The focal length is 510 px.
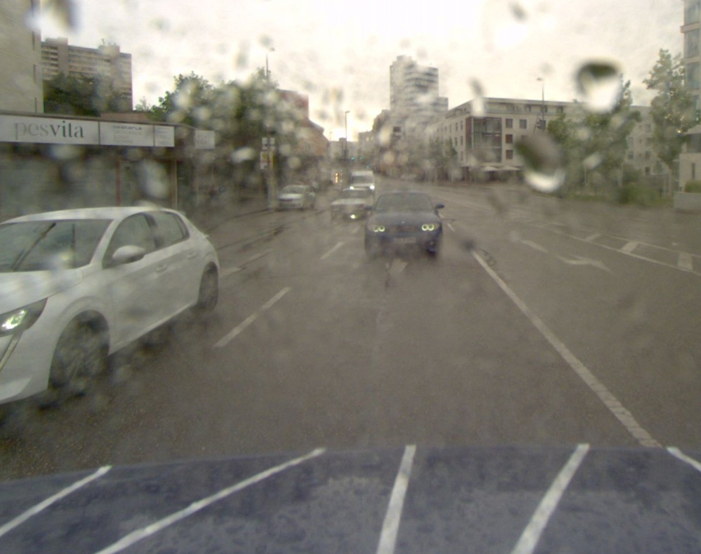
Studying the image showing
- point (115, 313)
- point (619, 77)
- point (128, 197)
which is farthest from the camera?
point (619, 77)

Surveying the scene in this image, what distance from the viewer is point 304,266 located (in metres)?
11.2

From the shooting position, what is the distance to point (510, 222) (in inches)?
747

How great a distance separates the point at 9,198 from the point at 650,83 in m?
26.2

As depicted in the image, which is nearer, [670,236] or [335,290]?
[335,290]

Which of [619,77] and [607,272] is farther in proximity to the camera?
[619,77]

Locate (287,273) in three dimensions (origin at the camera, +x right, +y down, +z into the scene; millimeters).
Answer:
(-1162, -111, 10443)

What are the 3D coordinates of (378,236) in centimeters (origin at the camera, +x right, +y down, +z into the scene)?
(66, -88, 1090)

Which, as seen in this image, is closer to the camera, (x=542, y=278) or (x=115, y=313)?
(x=115, y=313)

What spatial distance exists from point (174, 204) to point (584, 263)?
2331cm

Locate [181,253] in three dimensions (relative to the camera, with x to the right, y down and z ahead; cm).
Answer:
(-194, -31, 635)

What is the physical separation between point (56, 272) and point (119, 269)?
130cm

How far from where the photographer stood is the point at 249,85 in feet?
144

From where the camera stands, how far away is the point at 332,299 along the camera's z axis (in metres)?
7.96

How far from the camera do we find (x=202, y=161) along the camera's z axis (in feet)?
107

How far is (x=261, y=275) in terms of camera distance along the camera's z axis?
10488mm

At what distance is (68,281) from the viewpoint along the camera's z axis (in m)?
4.66

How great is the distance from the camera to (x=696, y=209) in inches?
767

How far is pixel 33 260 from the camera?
5254 mm

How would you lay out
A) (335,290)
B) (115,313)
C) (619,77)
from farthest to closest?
1. (619,77)
2. (335,290)
3. (115,313)

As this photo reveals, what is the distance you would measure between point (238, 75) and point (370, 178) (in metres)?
21.1

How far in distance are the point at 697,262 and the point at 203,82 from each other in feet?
139

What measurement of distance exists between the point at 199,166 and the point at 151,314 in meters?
29.3
